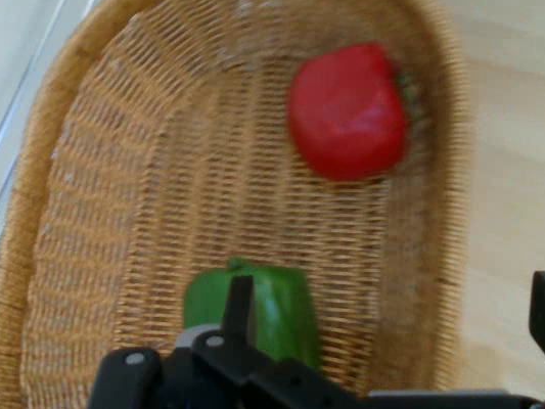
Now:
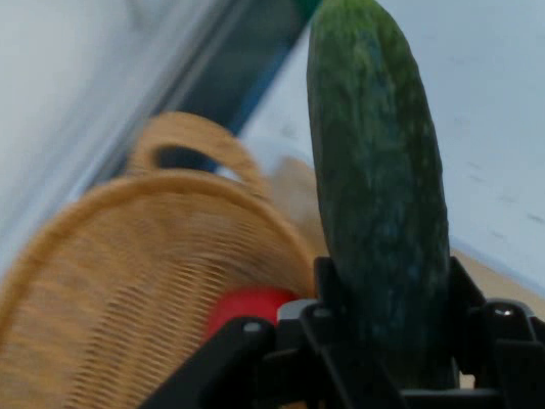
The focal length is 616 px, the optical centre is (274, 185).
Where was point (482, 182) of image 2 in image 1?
out of view
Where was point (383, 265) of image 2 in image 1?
out of view
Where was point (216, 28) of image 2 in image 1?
out of view
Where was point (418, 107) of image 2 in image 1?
out of view
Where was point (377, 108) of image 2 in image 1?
out of view
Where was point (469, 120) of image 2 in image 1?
out of view
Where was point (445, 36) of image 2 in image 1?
out of view
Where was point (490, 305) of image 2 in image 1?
on the gripper
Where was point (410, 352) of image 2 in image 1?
out of view
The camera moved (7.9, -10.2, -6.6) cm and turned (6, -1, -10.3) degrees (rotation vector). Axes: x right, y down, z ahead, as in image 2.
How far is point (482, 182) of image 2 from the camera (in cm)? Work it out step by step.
In image 1: out of view, so can't triangulate
Estimated depth ≈ 49.4 cm
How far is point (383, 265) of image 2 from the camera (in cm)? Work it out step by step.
In image 1: out of view, so can't triangulate
Estimated depth ≈ 15.4 cm
